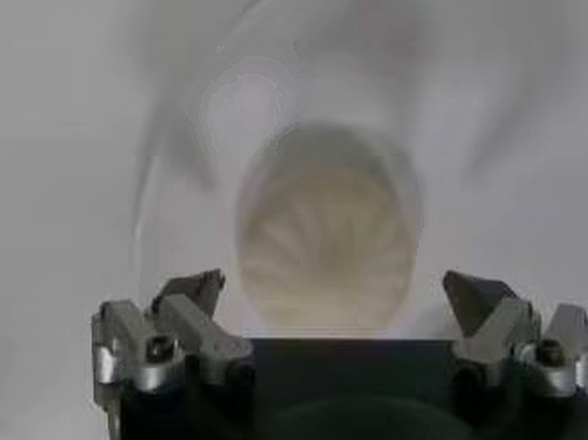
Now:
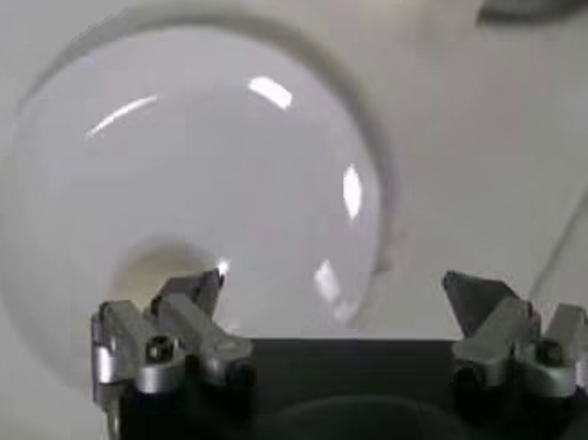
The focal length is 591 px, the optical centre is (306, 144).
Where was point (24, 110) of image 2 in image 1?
[140, 209]
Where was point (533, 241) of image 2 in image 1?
out of view
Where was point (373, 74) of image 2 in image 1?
out of view
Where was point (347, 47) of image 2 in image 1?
out of view
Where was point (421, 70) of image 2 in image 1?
out of view
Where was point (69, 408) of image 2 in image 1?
out of view
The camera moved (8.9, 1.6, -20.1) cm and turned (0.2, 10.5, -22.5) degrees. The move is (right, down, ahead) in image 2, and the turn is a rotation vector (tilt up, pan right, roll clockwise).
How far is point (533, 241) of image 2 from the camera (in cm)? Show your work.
Match in image 1: out of view, so can't triangulate
Depth: about 55.9 cm
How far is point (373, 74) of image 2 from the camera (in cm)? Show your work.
Match in image 1: out of view, so can't triangulate
Depth: about 50.8 cm
